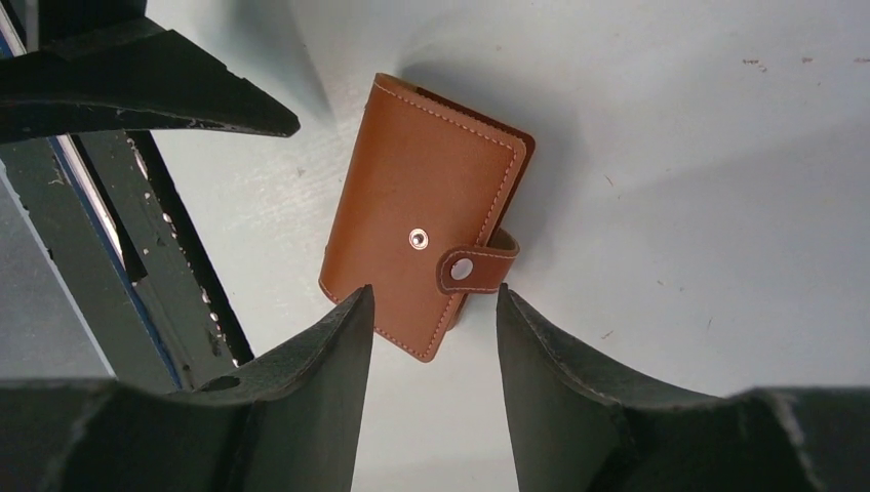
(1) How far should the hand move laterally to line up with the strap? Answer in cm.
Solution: 1.5 cm right
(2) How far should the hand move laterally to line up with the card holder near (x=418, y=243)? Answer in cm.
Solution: 0.7 cm left
